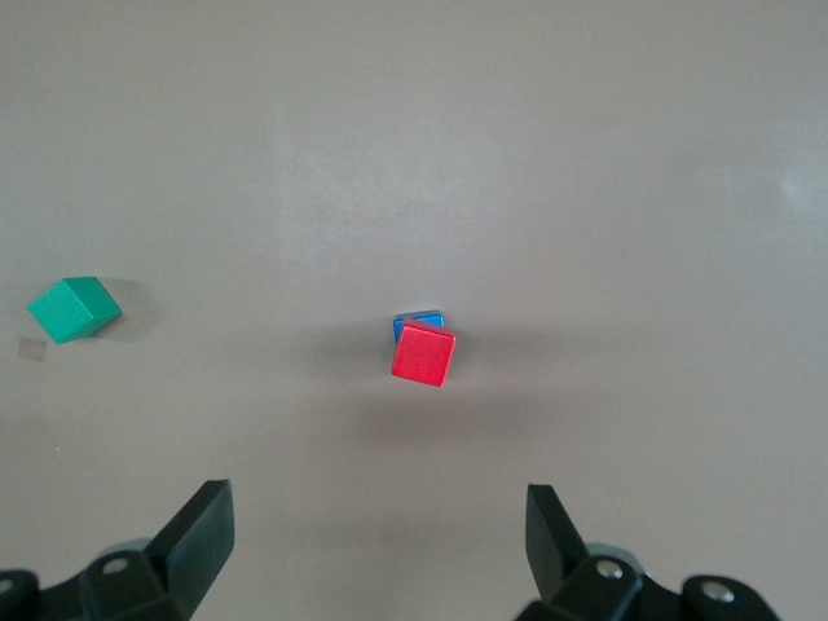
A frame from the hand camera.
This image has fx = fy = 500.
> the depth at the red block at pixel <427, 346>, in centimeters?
Around 45.4 cm.
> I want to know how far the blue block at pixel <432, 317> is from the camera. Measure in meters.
Around 0.499 m.
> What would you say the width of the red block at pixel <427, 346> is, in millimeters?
Around 50 mm.
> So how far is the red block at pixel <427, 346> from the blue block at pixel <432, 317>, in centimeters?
Around 5.1 cm.
